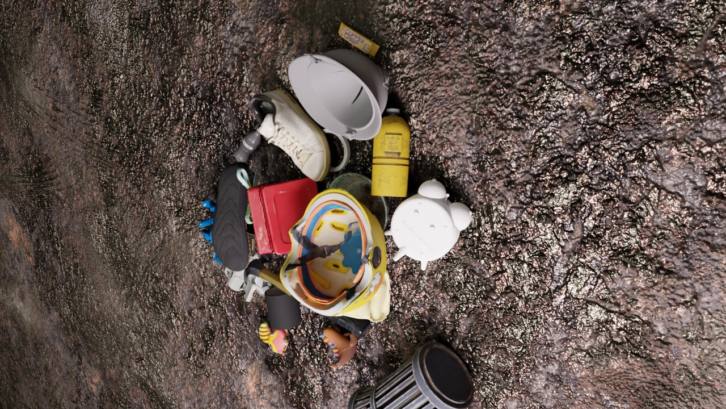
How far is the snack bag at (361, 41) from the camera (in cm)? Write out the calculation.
Edge pixels: (339, 29), (377, 52)
Physical span across the view ≈ 8.7 cm
Span in pixels = √((377 - 339)² + (52 - 29)²) = 44 px
Focal length ≈ 520 px
Depth = focal length · physical span / span in pixels = 520 · 8.7 / 44 = 102.8 cm
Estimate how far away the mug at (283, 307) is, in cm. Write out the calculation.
Edge pixels: (276, 286), (276, 329)
Physical span across the view ≈ 10.5 cm
Span in pixels = 329 - 286 = 43 px
Depth = focal length · physical span / span in pixels = 520 · 10.5 / 43 = 127.0 cm
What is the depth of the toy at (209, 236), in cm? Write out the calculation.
Edge pixels: (209, 199), (216, 261)
Physical span across the view ≈ 16.3 cm
Span in pixels = √((216 - 209)² + (261 - 199)²) = 62 px
Depth = focal length · physical span / span in pixels = 520 · 16.3 / 62 = 136.7 cm
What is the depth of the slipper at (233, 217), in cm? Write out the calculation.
Edge pixels: (231, 164), (231, 270)
Physical span across the view ≈ 25.7 cm
Span in pixels = 270 - 164 = 106 px
Depth = focal length · physical span / span in pixels = 520 · 25.7 / 106 = 126.1 cm
